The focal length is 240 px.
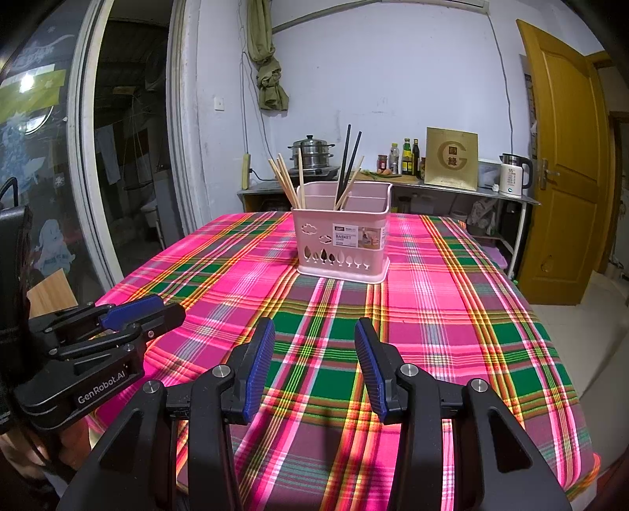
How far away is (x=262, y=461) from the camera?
13.6 centimetres

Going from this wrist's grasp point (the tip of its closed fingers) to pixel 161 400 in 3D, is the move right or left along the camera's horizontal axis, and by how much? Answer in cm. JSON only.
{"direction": "left", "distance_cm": 5.0}

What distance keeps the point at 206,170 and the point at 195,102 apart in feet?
1.358

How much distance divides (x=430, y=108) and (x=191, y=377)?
5.863 feet

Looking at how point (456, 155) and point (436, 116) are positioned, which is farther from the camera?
point (436, 116)

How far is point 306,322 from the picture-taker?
0.289 m

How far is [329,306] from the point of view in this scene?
0.312 metres

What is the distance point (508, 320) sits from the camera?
23.6 cm

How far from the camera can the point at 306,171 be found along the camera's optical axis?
1.331 m

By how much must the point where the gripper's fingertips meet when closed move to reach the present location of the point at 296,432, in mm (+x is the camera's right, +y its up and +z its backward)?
(-14, -99, -32)

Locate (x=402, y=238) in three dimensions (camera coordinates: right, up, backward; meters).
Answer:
(0.201, 0.057, -0.514)

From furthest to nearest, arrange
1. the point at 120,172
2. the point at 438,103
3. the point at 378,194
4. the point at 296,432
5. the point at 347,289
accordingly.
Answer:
the point at 120,172 > the point at 438,103 > the point at 378,194 > the point at 347,289 > the point at 296,432

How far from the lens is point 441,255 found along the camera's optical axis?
42.2 centimetres

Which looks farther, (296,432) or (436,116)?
(436,116)

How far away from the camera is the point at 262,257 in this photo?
467 millimetres

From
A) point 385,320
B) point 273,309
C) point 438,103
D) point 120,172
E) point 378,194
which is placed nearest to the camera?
point 385,320

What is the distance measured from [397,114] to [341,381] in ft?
5.479

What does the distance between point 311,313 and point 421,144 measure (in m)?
1.552

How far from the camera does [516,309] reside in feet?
0.813

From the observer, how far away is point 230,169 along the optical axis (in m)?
1.328

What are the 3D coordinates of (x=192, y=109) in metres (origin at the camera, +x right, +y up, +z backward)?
(-0.655, 0.838, -1.000)

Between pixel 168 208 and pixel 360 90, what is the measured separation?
5.604 ft

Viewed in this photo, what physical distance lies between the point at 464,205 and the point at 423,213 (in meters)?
0.297

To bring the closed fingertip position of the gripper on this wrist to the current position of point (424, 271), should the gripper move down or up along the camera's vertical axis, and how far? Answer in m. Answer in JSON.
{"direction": "up", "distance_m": 0.025}

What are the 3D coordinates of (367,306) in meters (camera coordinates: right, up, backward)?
(0.070, -0.056, -0.305)

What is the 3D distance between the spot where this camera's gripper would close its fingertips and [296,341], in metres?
0.142
